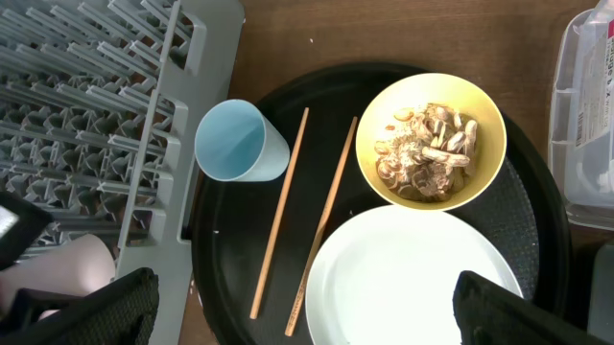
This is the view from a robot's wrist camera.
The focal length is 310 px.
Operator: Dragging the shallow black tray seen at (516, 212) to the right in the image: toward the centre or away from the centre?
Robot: Away from the centre
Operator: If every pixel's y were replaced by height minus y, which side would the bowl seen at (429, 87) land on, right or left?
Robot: Right
